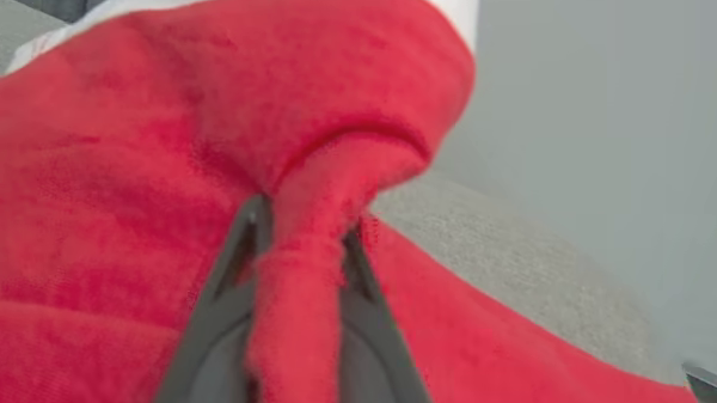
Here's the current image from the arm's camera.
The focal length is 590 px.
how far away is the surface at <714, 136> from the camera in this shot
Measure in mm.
Approx. 585 millimetres
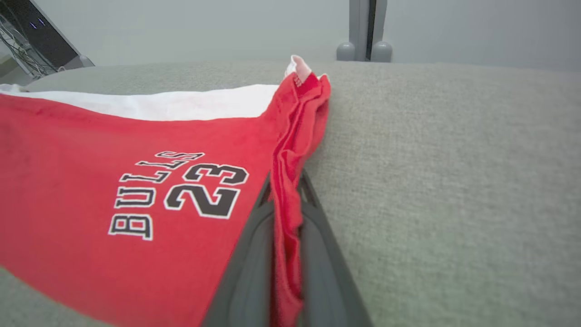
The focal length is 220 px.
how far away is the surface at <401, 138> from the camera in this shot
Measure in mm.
Approx. 135 millimetres
